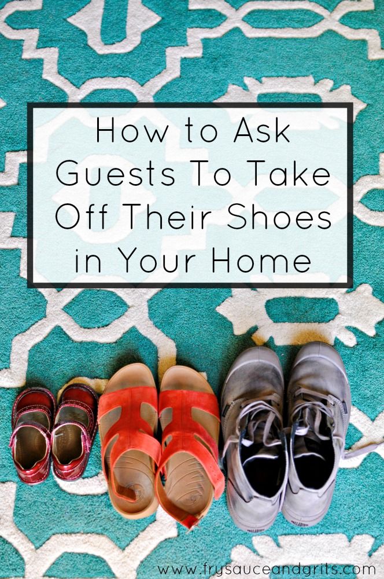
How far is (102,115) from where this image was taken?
1047mm

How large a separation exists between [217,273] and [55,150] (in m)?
0.48

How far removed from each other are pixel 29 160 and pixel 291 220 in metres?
0.63

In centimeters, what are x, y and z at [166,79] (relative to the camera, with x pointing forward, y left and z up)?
(104, 6, 49)

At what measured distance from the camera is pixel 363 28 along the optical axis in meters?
1.05

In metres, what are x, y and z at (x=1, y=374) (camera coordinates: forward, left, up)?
(1.01, 0.43, -0.19)

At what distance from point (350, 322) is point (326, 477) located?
34 cm

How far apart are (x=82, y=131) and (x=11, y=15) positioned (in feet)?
1.07

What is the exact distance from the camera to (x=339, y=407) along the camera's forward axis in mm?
966

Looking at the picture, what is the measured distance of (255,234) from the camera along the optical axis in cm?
104

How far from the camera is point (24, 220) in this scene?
1038mm

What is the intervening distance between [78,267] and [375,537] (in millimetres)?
890

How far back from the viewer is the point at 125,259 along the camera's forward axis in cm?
104

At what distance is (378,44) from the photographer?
1.05 meters

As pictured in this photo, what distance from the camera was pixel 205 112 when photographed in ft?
3.43

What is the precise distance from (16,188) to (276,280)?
64 centimetres

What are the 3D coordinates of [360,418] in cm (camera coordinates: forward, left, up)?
(100, -38, -29)

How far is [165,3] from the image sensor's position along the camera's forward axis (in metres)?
1.05
